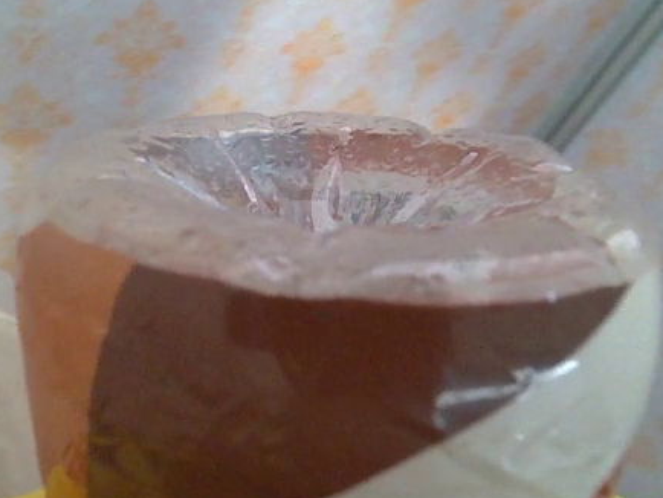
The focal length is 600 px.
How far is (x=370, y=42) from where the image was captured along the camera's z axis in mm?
500

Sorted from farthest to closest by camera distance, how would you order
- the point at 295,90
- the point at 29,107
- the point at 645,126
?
the point at 645,126, the point at 295,90, the point at 29,107

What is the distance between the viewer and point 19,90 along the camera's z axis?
14.03 inches

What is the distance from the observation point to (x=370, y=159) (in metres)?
0.125

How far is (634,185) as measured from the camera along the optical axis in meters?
0.739

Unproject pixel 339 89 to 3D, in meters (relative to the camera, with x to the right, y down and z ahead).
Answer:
(0.006, -0.137, 0.523)

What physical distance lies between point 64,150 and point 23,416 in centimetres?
19.7

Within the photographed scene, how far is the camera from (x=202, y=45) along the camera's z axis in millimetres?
410

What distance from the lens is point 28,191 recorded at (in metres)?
0.415

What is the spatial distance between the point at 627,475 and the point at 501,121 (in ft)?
1.580

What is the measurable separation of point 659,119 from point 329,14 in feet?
1.477

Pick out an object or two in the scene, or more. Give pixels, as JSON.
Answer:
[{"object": "brown-labelled bottle", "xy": [330, 402]}]

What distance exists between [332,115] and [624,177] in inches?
15.90

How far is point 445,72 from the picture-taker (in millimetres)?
588

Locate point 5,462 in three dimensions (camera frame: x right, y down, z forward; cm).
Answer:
(-18.3, 12.0, 31.8)

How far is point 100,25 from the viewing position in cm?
35.6

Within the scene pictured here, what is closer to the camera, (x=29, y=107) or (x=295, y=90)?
(x=29, y=107)

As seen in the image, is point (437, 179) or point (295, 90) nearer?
point (437, 179)
